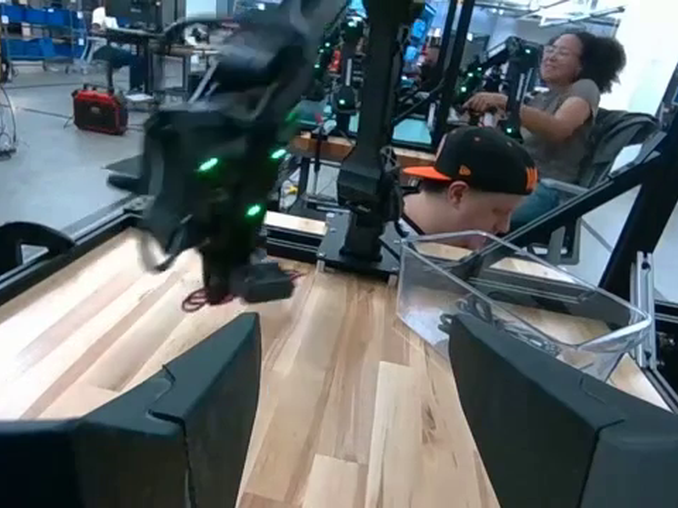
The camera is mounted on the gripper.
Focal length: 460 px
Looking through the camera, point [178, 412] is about 6.1 cm away.
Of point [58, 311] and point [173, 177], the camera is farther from point [58, 311].
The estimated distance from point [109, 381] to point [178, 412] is 40.6 cm.
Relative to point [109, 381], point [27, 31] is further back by 423.8 cm.
